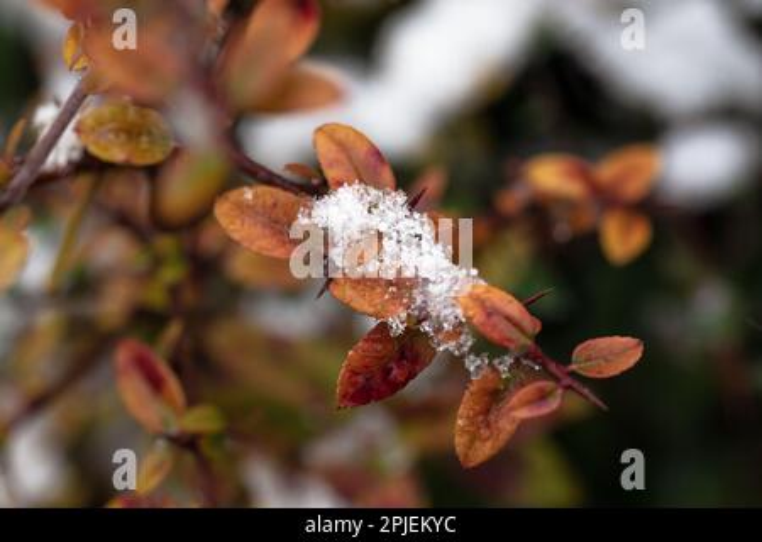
what is distance of the red leaf near <381, 366> to the camera
[millimeters] Return JSON.
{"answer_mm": 244}
Depth reading at the point at <351, 217>? [millimeters] Return JSON.
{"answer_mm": 249}
Say whether the point at <209, 53> is located less than 120mm from the camera that shot this. Return JSON.
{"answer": false}
Estimate the camera's range to the point at <77, 22>. [millimeters] Return JSON.
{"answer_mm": 257}
So how far away from us is the point at <334, 221> in this picture? [millimeters] Return JSON.
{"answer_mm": 250}
